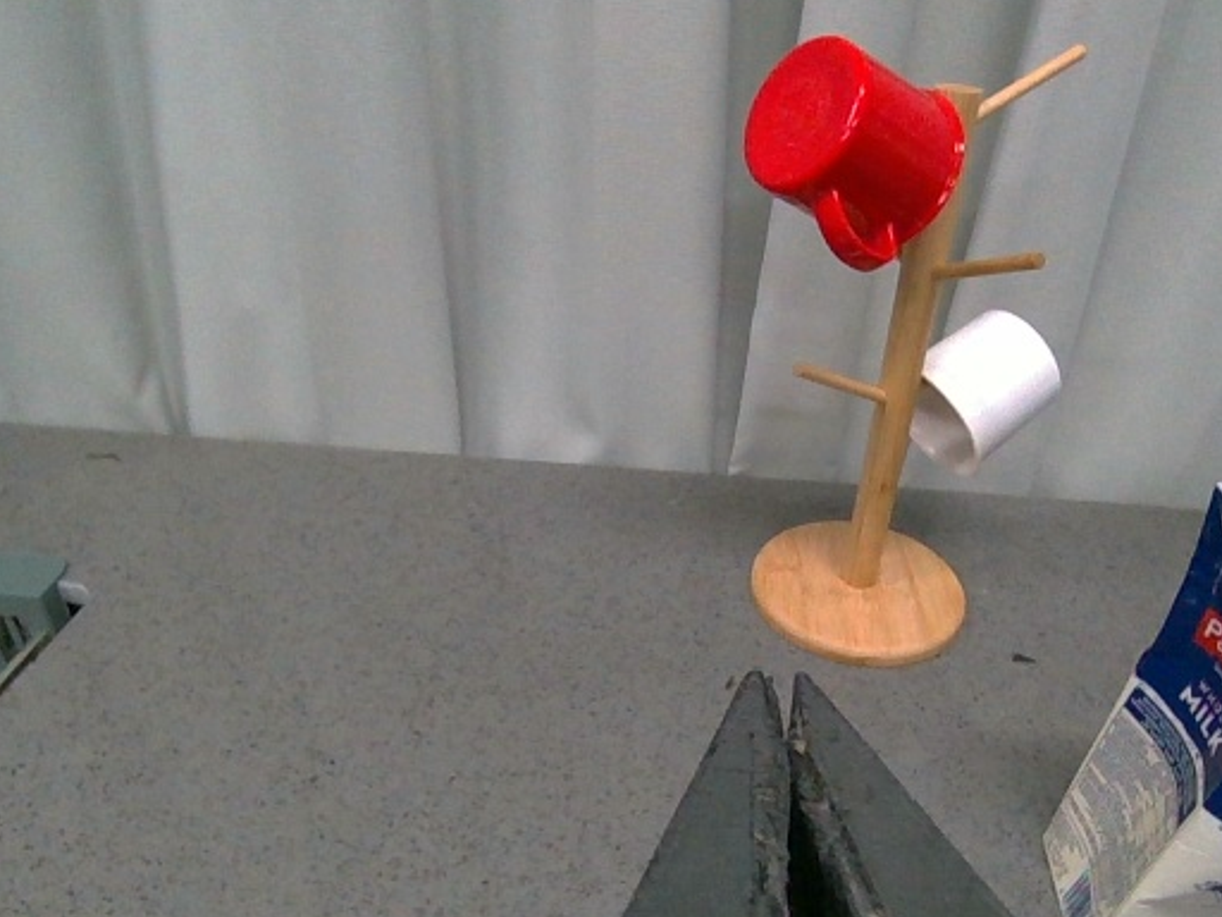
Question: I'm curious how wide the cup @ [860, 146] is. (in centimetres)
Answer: 9 centimetres

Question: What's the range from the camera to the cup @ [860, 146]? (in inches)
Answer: 15 inches

